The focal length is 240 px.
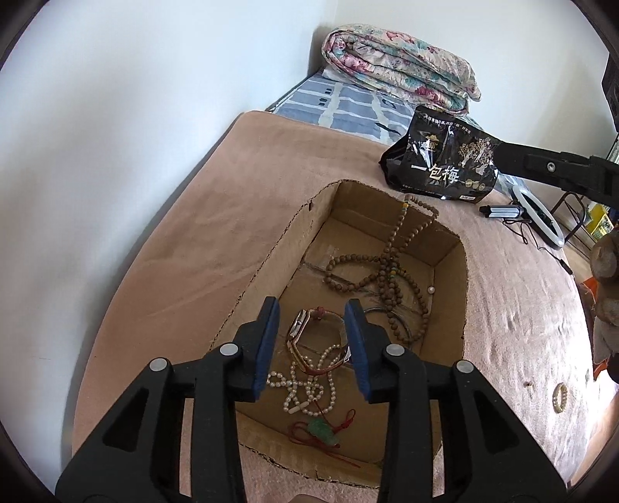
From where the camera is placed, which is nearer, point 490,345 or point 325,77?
point 490,345

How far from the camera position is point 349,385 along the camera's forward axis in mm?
178

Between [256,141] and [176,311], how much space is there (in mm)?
310

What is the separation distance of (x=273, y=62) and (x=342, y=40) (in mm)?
470

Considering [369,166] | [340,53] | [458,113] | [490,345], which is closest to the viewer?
[490,345]

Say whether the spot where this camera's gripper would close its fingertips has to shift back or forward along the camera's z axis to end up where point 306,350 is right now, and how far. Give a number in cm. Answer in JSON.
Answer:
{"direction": "forward", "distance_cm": 6.3}

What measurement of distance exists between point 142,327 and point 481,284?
16.60 inches

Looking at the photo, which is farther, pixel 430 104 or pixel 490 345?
pixel 430 104

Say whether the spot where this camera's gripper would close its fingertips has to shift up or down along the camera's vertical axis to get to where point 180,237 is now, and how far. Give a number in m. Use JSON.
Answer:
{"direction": "up", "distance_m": 0.042}

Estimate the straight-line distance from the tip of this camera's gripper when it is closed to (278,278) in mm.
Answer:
79

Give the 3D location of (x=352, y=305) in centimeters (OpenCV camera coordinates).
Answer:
(2.0, 2.9, 10.9)

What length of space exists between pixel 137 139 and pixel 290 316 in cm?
25.1

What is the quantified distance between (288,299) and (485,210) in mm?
418

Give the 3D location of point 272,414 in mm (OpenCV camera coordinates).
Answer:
(-30, 136, 153)

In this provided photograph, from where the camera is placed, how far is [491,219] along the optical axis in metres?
0.39

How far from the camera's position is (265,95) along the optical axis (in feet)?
1.69

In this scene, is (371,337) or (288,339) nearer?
(371,337)

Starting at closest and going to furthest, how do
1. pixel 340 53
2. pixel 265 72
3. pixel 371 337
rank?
pixel 371 337 → pixel 265 72 → pixel 340 53

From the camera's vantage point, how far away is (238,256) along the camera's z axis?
0.24 meters

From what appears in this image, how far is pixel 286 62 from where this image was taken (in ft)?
1.82

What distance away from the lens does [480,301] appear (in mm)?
259

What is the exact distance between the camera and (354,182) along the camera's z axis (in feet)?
0.83

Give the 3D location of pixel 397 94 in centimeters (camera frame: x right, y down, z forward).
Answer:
(38.1, -65.5, 84.4)

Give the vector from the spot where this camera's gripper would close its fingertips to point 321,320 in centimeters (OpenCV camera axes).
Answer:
(1.1, 3.5, 8.1)

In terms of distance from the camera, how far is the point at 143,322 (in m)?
0.18

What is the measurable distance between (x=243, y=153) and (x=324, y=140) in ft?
0.52

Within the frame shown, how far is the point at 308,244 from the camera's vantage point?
0.26 meters
